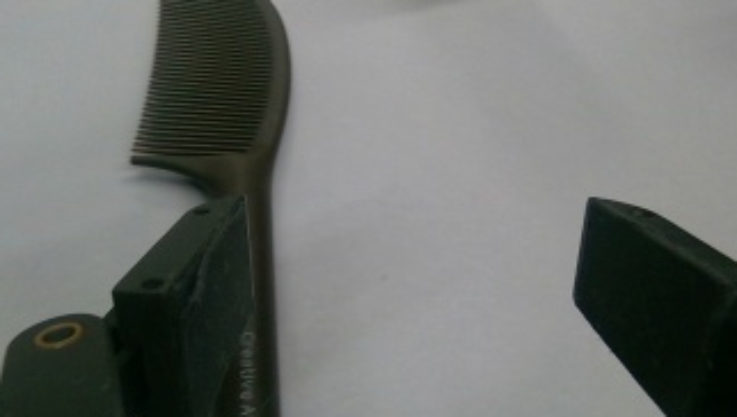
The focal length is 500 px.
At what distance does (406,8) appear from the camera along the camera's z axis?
0.26 meters

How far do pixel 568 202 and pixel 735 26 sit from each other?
0.27 m

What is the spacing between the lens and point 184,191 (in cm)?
16.7

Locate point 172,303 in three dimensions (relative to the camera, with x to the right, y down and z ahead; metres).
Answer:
(-0.026, 0.013, 0.066)

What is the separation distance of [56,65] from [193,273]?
14.8 centimetres

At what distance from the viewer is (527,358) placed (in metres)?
0.18

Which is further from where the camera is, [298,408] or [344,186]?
[344,186]

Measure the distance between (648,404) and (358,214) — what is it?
0.13 m

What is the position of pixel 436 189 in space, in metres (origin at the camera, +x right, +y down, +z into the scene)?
(0.027, -0.008, 0.203)

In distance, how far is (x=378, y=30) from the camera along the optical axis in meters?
0.24

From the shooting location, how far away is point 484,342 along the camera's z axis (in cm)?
17.5

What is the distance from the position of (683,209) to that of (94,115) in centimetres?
26.4

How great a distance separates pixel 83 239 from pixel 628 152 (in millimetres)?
247

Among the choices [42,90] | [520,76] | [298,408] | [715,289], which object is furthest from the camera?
[520,76]

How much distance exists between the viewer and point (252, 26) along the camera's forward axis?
0.697 feet

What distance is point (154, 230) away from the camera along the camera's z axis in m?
0.16

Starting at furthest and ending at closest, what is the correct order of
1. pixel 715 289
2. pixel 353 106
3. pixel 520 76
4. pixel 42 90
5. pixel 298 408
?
pixel 520 76
pixel 353 106
pixel 42 90
pixel 298 408
pixel 715 289

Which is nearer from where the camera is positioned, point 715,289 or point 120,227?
point 715,289

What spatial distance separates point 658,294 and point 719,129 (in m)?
0.28

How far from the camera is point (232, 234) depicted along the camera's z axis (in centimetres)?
8.9

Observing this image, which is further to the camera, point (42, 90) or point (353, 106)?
point (353, 106)

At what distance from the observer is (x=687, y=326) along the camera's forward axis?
0.07 m

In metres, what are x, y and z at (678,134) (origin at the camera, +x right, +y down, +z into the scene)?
(0.174, -0.042, 0.279)
